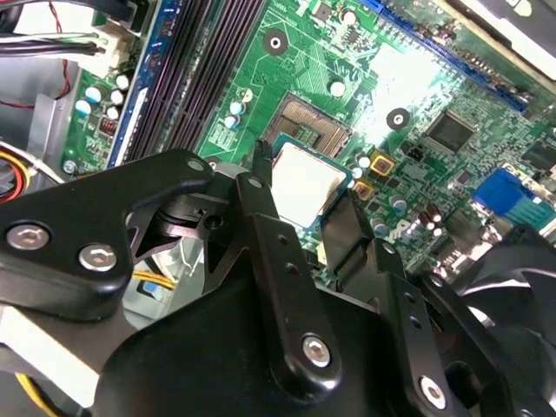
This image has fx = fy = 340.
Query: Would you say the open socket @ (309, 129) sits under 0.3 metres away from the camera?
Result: yes
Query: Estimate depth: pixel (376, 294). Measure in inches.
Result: Close to 3.9 inches.
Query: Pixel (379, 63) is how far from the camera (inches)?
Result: Looks like 6.7 inches.
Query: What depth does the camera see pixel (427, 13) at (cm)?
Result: 11.0 centimetres, roughly.
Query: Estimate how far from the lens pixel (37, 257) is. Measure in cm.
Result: 5.9 centimetres, roughly.
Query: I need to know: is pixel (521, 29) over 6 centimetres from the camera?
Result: yes
